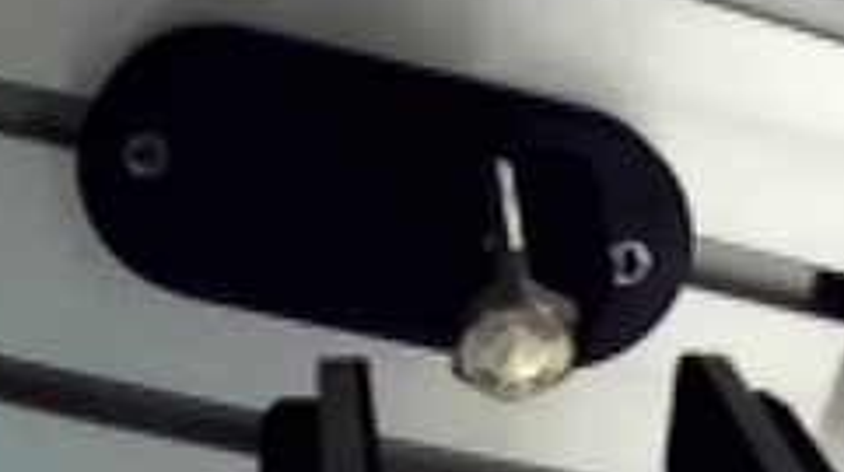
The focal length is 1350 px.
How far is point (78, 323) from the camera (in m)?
0.237
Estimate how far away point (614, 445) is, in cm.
24.5
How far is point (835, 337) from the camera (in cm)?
23.8
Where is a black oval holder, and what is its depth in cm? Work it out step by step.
Location: (285, 159)
Opposite edges: (83, 134), (686, 263)
Size in pixels = √((686 − 83)² + (263 − 134)²) = 617 px
True size ≈ 10.3 cm
Depth = focal length × true size ÷ size in pixels = 1350 × 10.3 ÷ 617 = 22.5 cm
